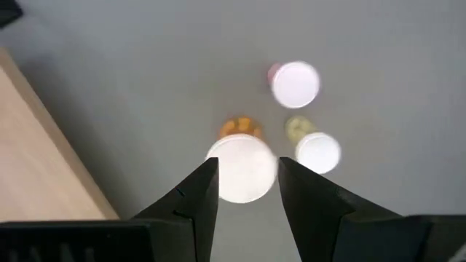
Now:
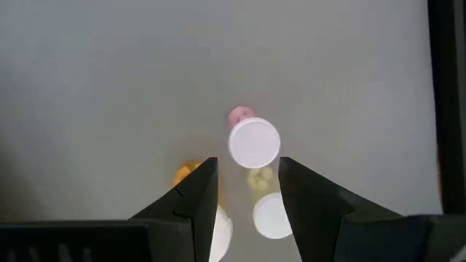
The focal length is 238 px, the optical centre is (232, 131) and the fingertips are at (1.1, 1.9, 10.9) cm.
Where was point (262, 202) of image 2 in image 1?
[304, 140]
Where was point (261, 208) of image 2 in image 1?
[303, 145]
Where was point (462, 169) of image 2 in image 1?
out of view
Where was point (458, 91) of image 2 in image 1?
out of view
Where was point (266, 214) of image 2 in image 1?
[308, 150]
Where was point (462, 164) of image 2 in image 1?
out of view
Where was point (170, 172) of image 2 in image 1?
[217, 125]
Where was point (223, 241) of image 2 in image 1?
[269, 174]
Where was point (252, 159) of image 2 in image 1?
[294, 98]
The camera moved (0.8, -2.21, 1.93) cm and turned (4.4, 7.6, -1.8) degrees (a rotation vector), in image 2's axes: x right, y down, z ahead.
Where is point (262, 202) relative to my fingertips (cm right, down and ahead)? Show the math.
In image 1: (304, 140)
Lens distortion: small
Without the rotation = (304, 140) rotated by (-4.4, -7.6, 1.8) degrees = (270, 160)
Shift in y = 160 - 202 = -42 px
Pixels from centre = 160 - 131 = 29 px
Depth = (focal length * move down - pixels from centre * move ahead) / shift = (238 * (-2.21) - 29 * 1.93) / (-42) = (-525.98 - 55.97) / (-42) = -581.95 / (-42) = 13.9 cm
Right of the camera = (x - centre x) * depth / focal length = (262 - 232) * 13.9 / 238 = 1.8 cm
Down from the camera = (y - centre y) * depth / focal length = (202 - 131) * 13.9 / 238 = 4.1 cm
Offset = (right, down, depth) - fingertips = (1.8, 4.1, 13.9) - (1.1, 1.9, 10.9) = (0.7, 2.2, 3.0) cm
If I closed now, would that point be between the fingertips? no
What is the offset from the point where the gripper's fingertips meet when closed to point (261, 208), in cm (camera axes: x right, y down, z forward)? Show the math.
In image 1: (303, 145)
Lens distortion: small
Without the rotation = (303, 145) rotated by (-4.4, -7.6, 1.8) degrees = (269, 164)
Shift in y = 164 - 208 = -44 px
Pixels from centre = 164 - 131 = 33 px
Depth = (focal length * move down - pixels from centre * move ahead) / shift = (238 * (-2.21) - 33 * 1.93) / (-44) = (-525.98 - 63.69) / (-44) = -589.67 / (-44) = 13.4 cm
Right of the camera = (x - centre x) * depth / focal length = (261 - 232) * 13.4 / 238 = 1.6 cm
Down from the camera = (y - centre y) * depth / focal length = (208 - 131) * 13.4 / 238 = 4.3 cm
Offset = (right, down, depth) - fingertips = (1.6, 4.3, 13.4) - (1.1, 1.9, 10.9) = (0.5, 2.4, 2.5) cm
If I closed now, would that point be between the fingertips? no
